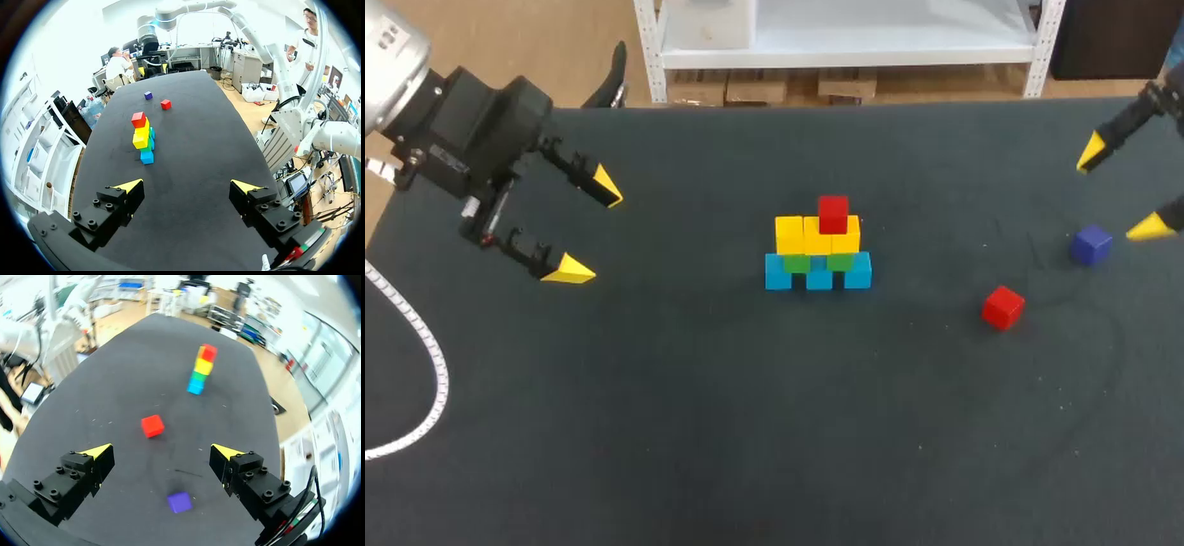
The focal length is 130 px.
The z-distance from the camera to pixel (73, 416) is 222 mm.
The distance from the loose red cube @ (152, 425) to pixel (101, 312) is 3336 mm.
Along the camera's viewing axis, the loose red cube @ (152, 425) is 241 mm out.
In this image, the depth of the purple cube @ (179, 501) is roughly 178 mm.
Of pixel (201, 312) and pixel (193, 365), the lower depth value goes to pixel (193, 365).
Of pixel (176, 349) and pixel (213, 298), the camera is closer to pixel (176, 349).
The distance of pixel (176, 349) from the purple cube @ (179, 501) is about 465 mm.
